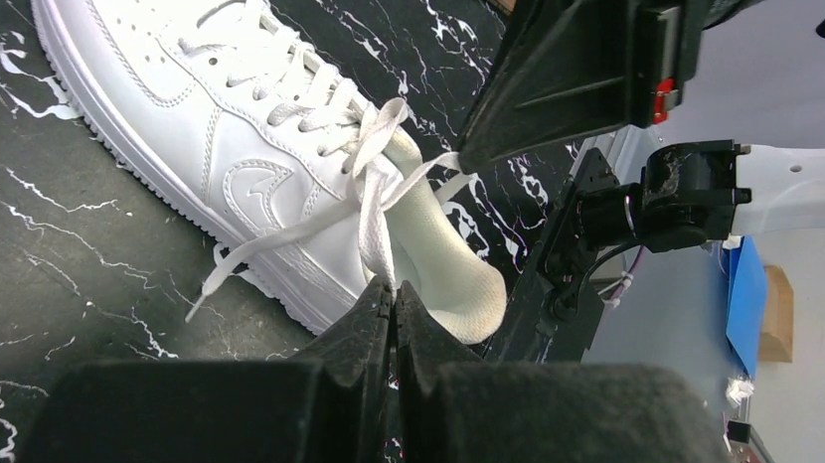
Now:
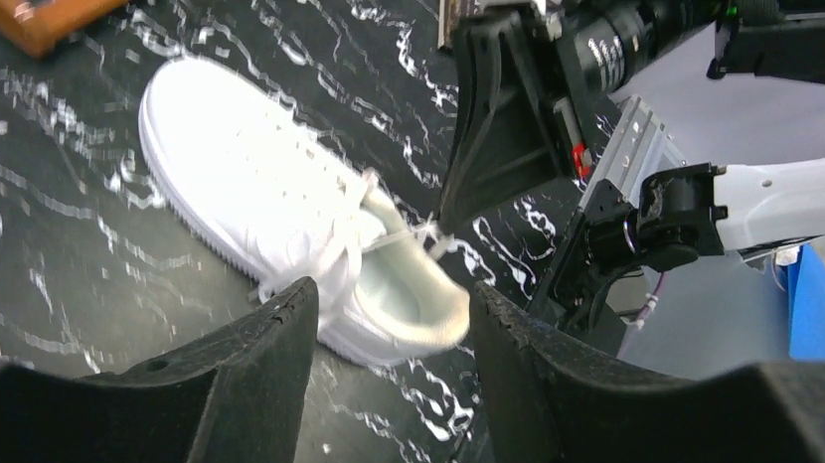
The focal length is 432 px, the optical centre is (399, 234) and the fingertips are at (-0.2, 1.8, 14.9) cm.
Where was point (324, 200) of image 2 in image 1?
[331, 134]
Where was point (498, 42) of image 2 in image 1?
out of view
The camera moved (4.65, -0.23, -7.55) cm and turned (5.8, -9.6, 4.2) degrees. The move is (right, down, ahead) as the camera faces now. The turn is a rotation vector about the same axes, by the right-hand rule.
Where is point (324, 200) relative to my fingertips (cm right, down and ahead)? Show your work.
Match in image 1: (331, 134)
Lens distortion: small
Without the rotation = (331, 134) rotated by (-5.8, 9.6, -4.2) degrees = (399, 183)
Parallax in x = 399 - 324 = 75 px
Pixels from centre = 399 - 399 = 0 px
Depth = (focal length × move right - pixels from centre × move ahead) / parallax = (432 × 4.65 - 0 × (-7.55)) / 75 = (2008.8 - 0) / 75 = 2008.8 / 75 = 26.8 cm
Right of the camera = (x - centre x) × depth / focal length = (324 - 399) × 26.8 / 432 = -4.7 cm
Down from the camera = (y - centre y) × depth / focal length = (200 - 234) × 26.8 / 432 = -2.1 cm
From the fingertips = (right, down, depth) - fingertips = (-4.7, -2.1, 26.8) - (-0.2, 1.8, 14.9) = (-4.5, -3.9, 11.9) cm
Would the fingertips close on that exact spot? no
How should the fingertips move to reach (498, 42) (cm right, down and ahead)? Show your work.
Match in image 1: out of view, so can't triangulate
Estimated depth ≈ 21.5 cm
Right of the camera ≈ 5.0 cm
Down from the camera ≈ -9.7 cm
From the fingertips = (right, down, depth) - fingertips = (5.0, -9.7, 21.5) - (-0.2, 1.8, 14.9) = (5.2, -11.5, 6.6) cm
Would the fingertips close on that exact spot? no
